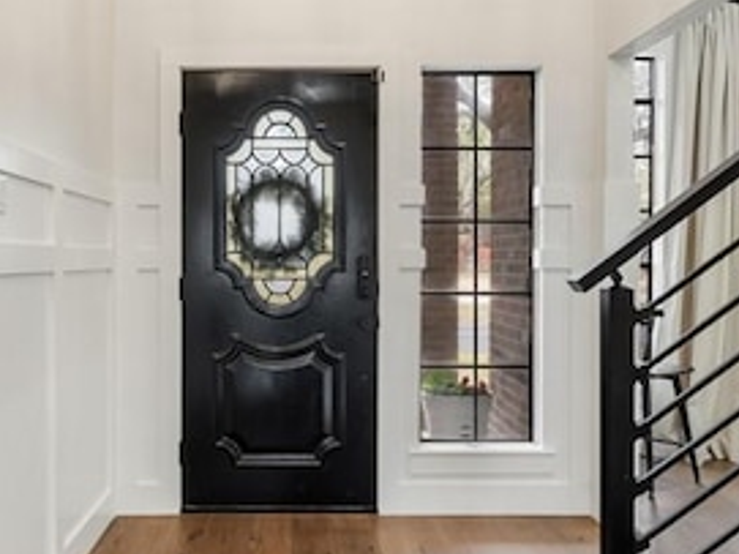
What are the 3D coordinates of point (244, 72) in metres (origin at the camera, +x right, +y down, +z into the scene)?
(-0.57, -0.91, 3.57)

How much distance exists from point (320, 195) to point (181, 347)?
0.92 metres

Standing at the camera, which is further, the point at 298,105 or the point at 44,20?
the point at 298,105

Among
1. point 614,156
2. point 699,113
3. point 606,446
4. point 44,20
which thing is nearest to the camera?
point 606,446

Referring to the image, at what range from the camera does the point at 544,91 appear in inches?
144

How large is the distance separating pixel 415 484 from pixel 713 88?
289 centimetres

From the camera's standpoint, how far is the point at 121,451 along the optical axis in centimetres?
350

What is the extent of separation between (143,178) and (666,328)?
10.3 ft

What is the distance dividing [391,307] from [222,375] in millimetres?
811

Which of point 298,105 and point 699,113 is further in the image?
point 699,113

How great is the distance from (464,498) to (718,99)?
9.05 feet

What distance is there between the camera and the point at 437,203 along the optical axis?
3728 millimetres

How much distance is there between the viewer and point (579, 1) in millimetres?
3653

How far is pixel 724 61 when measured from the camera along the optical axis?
189 inches

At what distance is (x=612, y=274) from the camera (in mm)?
1612

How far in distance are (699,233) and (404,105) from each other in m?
2.14

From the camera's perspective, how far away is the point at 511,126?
375cm

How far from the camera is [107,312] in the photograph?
3358mm

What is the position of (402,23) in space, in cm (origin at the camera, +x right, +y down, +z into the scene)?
(13, -112, 360)

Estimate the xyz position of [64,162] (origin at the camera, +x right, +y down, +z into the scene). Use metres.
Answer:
(-1.05, -0.39, 2.68)

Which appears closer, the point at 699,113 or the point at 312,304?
the point at 312,304

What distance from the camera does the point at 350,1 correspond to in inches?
141

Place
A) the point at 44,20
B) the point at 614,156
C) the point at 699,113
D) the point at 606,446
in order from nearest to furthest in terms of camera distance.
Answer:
the point at 606,446, the point at 44,20, the point at 614,156, the point at 699,113
